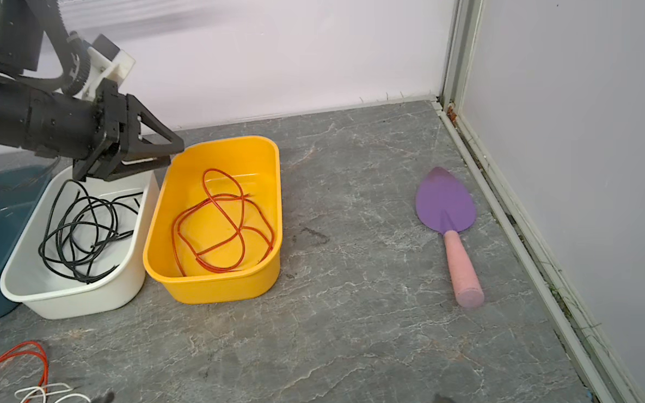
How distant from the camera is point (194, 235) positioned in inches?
19.43

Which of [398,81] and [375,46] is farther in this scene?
[398,81]

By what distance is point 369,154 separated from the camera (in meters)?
0.60

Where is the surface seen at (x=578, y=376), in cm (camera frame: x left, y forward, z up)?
(-22.4, 36.1, -14.7)

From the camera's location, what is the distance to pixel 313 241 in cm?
48.4

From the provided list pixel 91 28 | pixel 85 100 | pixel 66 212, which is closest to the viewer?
pixel 85 100

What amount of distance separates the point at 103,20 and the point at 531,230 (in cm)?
74.2

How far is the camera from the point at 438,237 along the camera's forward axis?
0.48 metres

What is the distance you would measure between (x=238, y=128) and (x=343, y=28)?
24.9 centimetres

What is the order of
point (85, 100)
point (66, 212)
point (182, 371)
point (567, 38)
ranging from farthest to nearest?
point (66, 212) > point (567, 38) > point (182, 371) > point (85, 100)

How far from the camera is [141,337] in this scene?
395 millimetres

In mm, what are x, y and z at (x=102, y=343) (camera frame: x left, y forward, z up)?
(257, 391, -155)

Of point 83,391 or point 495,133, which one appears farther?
point 495,133

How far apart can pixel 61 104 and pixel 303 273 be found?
0.31m

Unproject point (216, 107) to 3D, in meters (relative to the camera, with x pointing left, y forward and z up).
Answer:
(0.216, 0.716, 0.177)

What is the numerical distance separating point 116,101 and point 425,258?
0.38 metres

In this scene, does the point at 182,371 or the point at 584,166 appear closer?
the point at 182,371

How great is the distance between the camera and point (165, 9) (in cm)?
59.9

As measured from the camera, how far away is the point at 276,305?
1.381 feet

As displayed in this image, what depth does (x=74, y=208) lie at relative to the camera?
20.73 inches

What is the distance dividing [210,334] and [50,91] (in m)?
0.28

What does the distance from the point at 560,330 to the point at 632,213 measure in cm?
12.2

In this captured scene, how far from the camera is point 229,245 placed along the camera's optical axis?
1.576 feet
